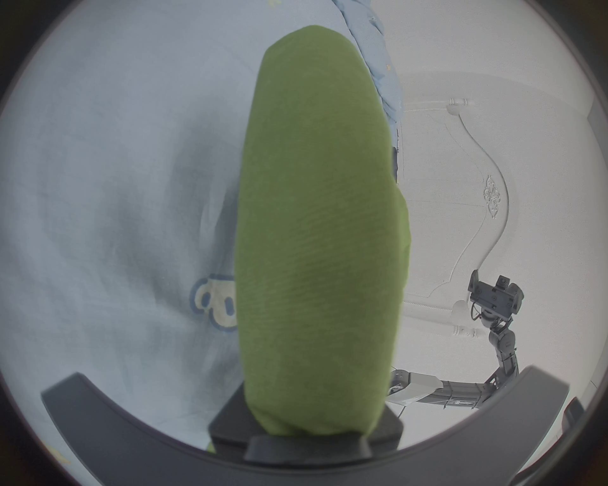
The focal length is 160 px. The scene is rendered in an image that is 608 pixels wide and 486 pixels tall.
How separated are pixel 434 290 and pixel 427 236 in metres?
0.279

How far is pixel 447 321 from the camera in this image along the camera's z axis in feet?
1.949

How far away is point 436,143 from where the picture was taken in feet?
2.327

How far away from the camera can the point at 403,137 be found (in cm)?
83.4

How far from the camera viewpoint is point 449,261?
642mm

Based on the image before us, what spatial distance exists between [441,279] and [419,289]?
0.402 feet

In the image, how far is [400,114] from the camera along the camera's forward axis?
529 millimetres

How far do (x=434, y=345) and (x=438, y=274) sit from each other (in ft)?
1.195

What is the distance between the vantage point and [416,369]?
2.044ft

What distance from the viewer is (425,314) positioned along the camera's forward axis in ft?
2.198

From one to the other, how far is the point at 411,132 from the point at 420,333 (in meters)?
1.179

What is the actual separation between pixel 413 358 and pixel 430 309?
27.9cm

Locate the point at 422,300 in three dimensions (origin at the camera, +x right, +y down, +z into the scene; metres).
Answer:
(0.600, 0.291, 0.695)

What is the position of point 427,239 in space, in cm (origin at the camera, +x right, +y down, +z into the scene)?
(63.7, -1.7, 72.0)

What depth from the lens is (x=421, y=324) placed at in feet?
2.198

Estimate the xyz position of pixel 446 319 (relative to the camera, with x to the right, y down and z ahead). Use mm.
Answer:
(699, 376, 600)

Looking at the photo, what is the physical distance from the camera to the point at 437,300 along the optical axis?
0.649m
